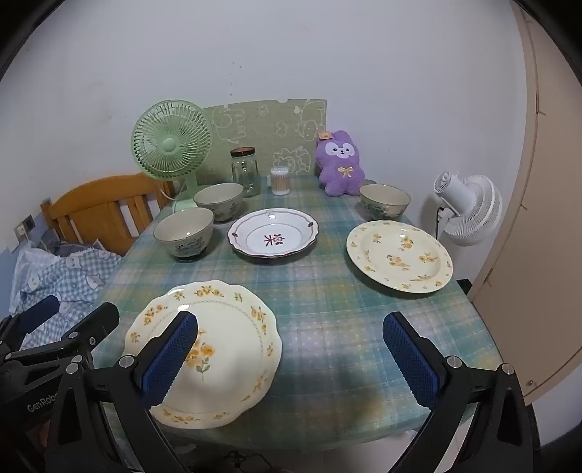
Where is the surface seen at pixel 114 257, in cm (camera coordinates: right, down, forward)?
(-78.4, 3.7, 77.6)

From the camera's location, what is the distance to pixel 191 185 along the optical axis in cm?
60.1

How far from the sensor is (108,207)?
2.356ft

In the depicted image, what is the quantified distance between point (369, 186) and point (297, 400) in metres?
0.482

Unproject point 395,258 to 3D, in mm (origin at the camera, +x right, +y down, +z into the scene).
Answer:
(198, 17, 387)

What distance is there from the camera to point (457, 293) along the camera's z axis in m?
0.308

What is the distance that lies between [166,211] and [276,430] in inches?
25.24

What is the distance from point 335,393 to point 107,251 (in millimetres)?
1154

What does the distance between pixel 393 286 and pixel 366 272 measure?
47 mm

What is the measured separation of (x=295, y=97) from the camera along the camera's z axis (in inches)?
22.85

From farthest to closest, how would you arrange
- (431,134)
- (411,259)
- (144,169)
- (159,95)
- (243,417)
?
(431,134)
(159,95)
(144,169)
(411,259)
(243,417)

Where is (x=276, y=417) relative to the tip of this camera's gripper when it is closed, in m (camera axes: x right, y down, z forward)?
(-0.015, 0.145, 0.062)

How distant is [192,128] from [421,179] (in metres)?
0.806

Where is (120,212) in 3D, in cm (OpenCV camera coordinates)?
(-73.1, -15.8, 75.6)

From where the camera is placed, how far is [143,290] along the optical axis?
1.136ft

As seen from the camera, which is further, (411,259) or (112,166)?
(112,166)

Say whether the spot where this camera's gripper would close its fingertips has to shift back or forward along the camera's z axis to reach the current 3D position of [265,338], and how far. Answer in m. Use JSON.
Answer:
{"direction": "forward", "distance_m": 0.124}

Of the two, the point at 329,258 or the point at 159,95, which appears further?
the point at 159,95

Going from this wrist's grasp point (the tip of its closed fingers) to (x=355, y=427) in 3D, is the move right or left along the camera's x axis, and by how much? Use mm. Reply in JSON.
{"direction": "right", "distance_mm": 69}

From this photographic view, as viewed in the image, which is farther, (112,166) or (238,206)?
(112,166)

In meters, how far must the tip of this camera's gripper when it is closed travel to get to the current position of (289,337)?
0.168

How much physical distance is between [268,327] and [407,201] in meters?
0.410

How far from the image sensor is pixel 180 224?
0.429 meters

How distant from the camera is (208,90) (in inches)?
21.37

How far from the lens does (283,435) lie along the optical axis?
174 mm

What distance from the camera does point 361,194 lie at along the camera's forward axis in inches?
18.47

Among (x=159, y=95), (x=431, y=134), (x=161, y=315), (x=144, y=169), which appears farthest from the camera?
(x=431, y=134)
